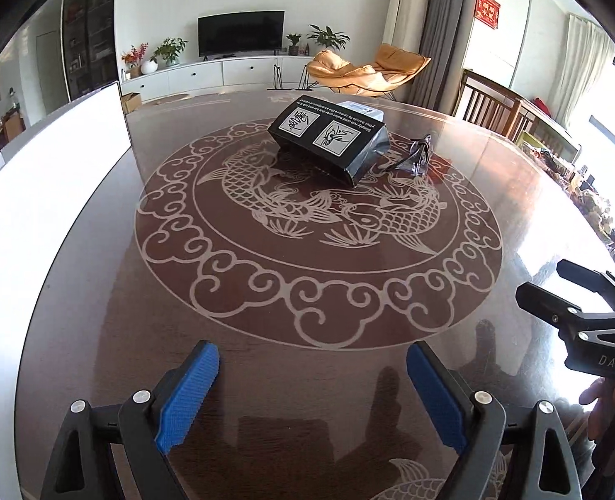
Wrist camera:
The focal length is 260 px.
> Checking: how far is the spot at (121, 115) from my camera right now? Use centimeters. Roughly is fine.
24 centimetres.
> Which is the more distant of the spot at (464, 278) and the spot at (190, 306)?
The spot at (464, 278).
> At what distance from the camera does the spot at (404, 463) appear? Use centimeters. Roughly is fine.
8 centimetres.
